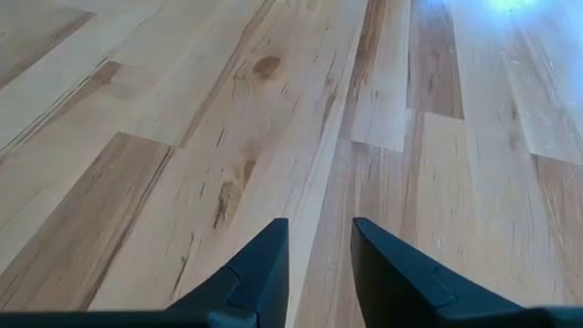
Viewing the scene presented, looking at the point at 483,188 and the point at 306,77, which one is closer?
the point at 483,188

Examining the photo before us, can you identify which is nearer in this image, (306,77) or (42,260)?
(42,260)

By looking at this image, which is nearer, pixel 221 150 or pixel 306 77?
pixel 221 150

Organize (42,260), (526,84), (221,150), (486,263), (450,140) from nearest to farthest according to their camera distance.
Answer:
(42,260) < (486,263) < (221,150) < (450,140) < (526,84)

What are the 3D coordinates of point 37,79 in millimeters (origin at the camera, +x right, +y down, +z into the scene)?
(-171, -57, 246)

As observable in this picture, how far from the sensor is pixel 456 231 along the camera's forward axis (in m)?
0.205

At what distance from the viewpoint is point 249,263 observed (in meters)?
0.074

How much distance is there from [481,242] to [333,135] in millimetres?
106

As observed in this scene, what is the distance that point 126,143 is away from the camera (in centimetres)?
21.8

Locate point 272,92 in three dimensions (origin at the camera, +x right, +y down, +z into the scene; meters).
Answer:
(-0.014, -0.051, 0.267)

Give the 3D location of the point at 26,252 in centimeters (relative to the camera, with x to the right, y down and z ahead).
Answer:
(-12.1, 4.1, 16.6)

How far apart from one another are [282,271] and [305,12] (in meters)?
0.320

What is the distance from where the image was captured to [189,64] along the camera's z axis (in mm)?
277

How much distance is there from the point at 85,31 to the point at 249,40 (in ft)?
0.423

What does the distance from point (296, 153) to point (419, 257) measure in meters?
0.155

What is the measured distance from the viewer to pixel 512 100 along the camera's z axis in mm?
297

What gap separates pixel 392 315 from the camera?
75 millimetres

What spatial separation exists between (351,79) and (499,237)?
5.96 inches

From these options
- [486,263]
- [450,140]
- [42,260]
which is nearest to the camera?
[42,260]

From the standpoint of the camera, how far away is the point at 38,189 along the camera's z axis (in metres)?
0.189

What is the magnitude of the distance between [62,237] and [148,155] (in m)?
0.063

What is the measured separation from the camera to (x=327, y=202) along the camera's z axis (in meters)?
0.207

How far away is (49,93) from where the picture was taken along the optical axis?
239 mm
